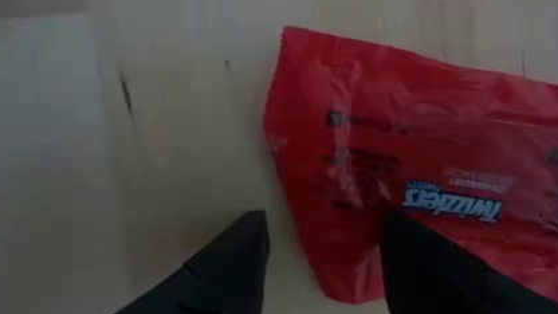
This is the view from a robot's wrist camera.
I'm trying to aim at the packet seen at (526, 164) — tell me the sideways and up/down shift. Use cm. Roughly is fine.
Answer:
About 5 cm right and 2 cm up.
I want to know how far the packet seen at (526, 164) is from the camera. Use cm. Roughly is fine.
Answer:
The camera is 10 cm from the packet seen at (526, 164).
